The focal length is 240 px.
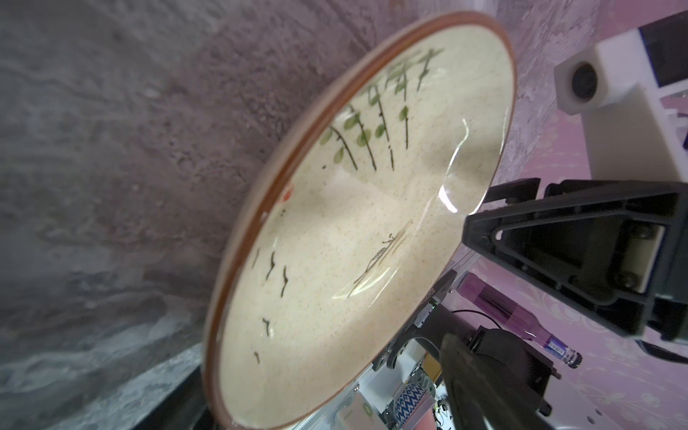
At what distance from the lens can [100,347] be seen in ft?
0.232

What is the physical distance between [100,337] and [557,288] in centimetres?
18.2

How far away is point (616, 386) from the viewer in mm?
465

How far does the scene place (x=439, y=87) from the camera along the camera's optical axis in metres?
0.094

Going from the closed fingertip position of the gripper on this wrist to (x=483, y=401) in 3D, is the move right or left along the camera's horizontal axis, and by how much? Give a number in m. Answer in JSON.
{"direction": "right", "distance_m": 0.039}

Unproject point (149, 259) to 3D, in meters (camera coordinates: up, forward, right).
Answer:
(-0.013, 0.069, -0.055)

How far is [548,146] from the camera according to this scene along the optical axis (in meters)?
0.455

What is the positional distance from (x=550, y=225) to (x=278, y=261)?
0.147m

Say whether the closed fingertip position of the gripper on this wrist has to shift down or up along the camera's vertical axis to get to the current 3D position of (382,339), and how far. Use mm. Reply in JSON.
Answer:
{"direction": "down", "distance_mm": 31}

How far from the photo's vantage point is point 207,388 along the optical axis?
2.54 inches

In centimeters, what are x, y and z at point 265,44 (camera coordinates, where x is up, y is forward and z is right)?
(4.1, 6.4, -2.0)

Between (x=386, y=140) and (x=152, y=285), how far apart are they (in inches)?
3.74

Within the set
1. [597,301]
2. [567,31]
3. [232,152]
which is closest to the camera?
[232,152]

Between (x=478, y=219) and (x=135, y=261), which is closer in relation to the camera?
(x=135, y=261)

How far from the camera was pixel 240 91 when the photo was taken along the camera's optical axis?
65 millimetres

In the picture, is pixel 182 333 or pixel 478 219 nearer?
pixel 182 333

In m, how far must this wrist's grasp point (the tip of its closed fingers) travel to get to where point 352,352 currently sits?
0.065

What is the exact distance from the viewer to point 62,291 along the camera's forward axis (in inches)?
2.30

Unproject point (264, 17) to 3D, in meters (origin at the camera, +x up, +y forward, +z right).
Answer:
(0.046, 0.061, -0.019)

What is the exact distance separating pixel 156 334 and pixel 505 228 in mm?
155

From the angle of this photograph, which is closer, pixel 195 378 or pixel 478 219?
pixel 195 378

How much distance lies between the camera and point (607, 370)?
47.0cm

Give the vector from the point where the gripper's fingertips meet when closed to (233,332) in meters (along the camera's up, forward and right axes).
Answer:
(0.015, -0.017, -0.033)

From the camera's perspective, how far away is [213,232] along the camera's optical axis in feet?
0.258

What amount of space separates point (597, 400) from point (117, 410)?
2.567ft

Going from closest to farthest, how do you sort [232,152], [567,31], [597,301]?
1. [232,152]
2. [597,301]
3. [567,31]

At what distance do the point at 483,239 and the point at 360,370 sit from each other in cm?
10.5
